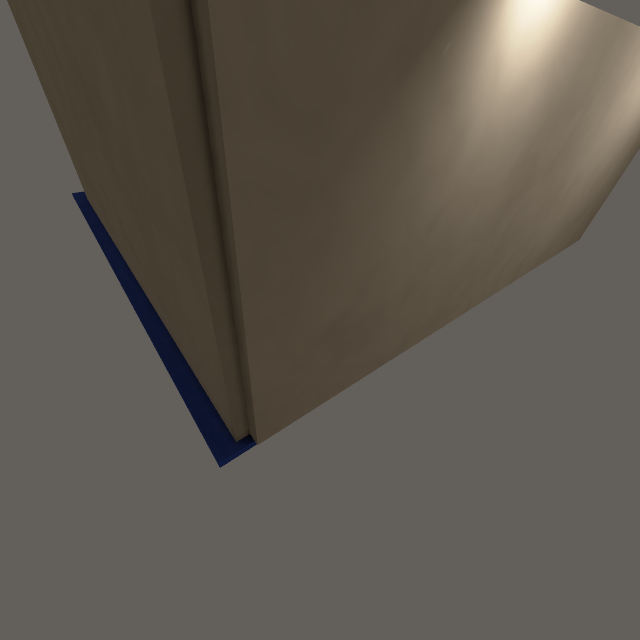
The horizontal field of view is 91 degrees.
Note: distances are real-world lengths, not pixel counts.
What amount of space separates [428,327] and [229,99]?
193.5cm

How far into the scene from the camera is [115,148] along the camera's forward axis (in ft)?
4.357

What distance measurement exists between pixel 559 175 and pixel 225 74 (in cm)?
251.9

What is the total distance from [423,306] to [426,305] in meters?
0.035

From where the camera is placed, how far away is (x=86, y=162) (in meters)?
2.413

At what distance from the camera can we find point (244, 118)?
28.36 inches

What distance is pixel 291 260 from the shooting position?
1.057 metres

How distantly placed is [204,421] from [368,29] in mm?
1744

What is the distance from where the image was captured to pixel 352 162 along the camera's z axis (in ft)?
3.246

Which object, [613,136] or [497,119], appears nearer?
[497,119]

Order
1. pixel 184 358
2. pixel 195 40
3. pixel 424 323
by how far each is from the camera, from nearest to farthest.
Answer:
1. pixel 195 40
2. pixel 184 358
3. pixel 424 323

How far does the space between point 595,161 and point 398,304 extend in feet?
7.686

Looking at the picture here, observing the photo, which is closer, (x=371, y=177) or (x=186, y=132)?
(x=186, y=132)

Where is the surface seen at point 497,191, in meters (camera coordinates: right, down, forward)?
(0.988, -0.715, 1.748)

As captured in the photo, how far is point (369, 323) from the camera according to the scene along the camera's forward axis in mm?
1659

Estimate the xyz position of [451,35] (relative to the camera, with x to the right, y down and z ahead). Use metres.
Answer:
(0.401, -0.868, 0.958)

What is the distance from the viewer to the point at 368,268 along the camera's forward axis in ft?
4.496

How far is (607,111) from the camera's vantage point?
2127 millimetres

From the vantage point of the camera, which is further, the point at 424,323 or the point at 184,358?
the point at 424,323

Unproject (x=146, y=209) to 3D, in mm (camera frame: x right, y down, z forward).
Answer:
(-708, -451, 1281)

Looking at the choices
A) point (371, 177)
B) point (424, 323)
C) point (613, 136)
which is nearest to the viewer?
point (371, 177)

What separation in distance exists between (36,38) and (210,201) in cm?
250.7

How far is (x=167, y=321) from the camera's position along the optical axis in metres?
2.050
